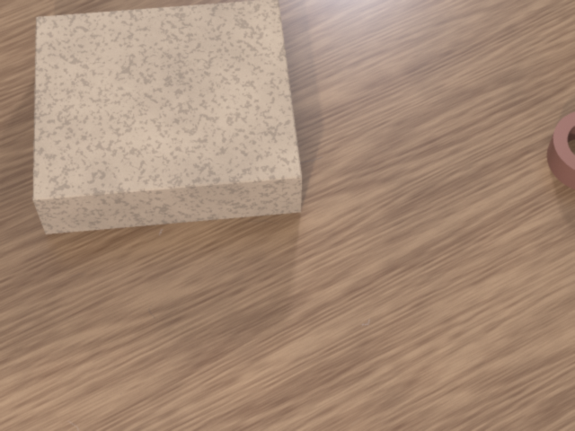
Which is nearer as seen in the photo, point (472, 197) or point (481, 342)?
point (481, 342)

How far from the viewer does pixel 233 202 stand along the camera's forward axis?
0.648 meters

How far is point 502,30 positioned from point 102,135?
0.284 meters

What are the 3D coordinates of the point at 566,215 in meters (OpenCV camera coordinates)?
(0.171, 0.000, 0.667)

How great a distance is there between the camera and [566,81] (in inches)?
28.31

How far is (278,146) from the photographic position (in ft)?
2.105

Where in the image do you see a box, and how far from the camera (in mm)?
[163, 117], 652 mm

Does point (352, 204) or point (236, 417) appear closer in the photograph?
point (236, 417)

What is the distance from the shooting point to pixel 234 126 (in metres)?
0.649

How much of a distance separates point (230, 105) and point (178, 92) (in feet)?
0.110

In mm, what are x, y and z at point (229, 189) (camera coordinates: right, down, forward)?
(-34, -15, 635)

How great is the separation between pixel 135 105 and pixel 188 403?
18.2 cm

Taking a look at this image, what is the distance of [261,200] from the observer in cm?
64.9

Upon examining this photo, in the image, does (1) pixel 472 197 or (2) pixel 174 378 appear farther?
(1) pixel 472 197

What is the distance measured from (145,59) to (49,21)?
6.9 cm

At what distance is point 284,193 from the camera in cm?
64.5

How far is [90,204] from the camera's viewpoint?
24.92 inches

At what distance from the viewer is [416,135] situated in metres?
0.696
